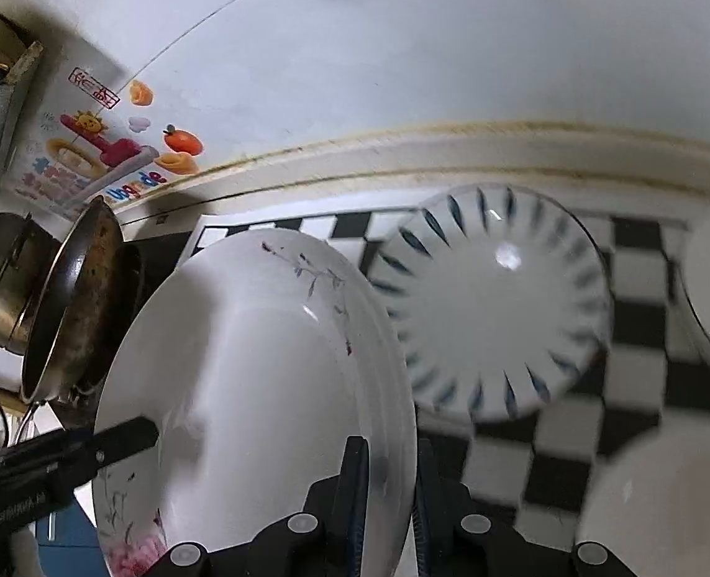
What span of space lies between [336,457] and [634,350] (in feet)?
0.711

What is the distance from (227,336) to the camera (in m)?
0.200

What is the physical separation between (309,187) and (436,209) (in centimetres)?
18.4

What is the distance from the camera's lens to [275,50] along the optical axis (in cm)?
27.9

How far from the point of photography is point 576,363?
0.230 m

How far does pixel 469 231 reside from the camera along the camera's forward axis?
314 millimetres

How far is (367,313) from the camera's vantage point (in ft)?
0.438

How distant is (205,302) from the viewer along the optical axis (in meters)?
0.206

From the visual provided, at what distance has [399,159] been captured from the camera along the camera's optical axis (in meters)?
0.365

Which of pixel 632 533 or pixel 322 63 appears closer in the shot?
pixel 632 533

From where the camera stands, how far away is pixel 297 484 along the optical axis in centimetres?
14.6

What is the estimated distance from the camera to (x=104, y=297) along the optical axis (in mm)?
395

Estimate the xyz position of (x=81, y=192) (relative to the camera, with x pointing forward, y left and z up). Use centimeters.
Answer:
(66.2, 59.2, 23.5)

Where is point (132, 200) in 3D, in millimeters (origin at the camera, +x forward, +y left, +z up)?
(657, 439, 190)

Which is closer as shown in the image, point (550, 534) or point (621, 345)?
point (550, 534)

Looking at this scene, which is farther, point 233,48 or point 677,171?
point 233,48

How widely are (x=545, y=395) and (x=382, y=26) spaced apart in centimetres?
28.9

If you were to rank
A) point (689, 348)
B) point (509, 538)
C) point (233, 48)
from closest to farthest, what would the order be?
point (509, 538)
point (689, 348)
point (233, 48)

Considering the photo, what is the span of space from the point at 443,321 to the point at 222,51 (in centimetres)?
31.0

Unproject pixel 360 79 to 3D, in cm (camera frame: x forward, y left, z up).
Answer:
(29.4, -0.1, 18.0)

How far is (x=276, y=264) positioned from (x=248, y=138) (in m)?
0.301

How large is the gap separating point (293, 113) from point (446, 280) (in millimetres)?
226

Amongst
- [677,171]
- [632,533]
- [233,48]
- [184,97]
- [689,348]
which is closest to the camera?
[632,533]
